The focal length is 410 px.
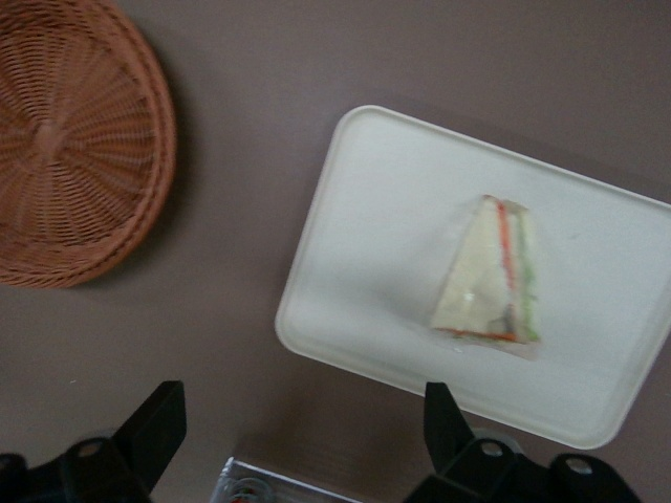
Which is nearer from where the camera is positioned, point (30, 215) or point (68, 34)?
point (68, 34)

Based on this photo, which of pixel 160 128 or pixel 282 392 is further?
pixel 282 392

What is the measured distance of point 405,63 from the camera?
0.389m

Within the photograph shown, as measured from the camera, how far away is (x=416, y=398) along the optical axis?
44.2 centimetres

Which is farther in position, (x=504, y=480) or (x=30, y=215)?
(x=30, y=215)

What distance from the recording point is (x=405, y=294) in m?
0.421

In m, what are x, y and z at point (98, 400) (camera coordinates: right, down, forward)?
(-0.281, 0.168, 0.472)

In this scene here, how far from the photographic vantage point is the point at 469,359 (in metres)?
0.426

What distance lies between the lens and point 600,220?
1.292 ft

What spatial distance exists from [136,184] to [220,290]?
13.8cm

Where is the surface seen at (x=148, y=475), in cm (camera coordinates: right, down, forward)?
(-5.6, 6.5, 12.0)

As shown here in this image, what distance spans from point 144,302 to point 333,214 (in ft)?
0.762

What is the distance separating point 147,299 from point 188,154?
0.540ft

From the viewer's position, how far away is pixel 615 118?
1.254ft

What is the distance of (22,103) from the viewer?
40.9cm

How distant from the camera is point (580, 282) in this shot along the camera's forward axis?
1.326 ft

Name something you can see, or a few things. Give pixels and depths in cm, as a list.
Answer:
- basket [62,147]: 41.3 cm

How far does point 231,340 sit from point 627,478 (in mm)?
451
